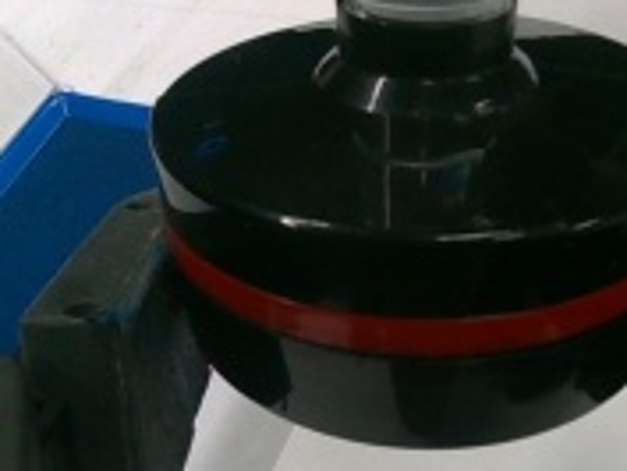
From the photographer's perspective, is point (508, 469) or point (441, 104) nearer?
point (441, 104)

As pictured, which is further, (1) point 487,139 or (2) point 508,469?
(2) point 508,469

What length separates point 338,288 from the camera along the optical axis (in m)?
0.06

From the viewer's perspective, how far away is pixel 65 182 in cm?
22.7

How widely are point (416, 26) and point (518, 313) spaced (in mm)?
27

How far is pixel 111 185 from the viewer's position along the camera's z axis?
0.22 metres

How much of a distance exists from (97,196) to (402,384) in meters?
0.17

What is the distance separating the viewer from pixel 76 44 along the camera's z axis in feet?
0.98

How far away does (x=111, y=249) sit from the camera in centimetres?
8.2

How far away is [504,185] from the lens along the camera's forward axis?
0.06 meters

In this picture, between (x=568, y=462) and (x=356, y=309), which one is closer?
(x=356, y=309)

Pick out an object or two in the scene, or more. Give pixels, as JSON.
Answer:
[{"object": "red band", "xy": [426, 331]}]

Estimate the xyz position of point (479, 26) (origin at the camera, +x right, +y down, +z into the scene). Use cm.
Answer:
(1.5, -1.8, 6.8)

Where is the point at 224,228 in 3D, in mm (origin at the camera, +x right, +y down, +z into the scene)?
(-7, 0, 65)

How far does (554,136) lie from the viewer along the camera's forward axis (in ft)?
0.22

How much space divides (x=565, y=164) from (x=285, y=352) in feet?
0.09

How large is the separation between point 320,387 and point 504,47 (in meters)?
0.04

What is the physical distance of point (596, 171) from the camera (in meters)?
0.06
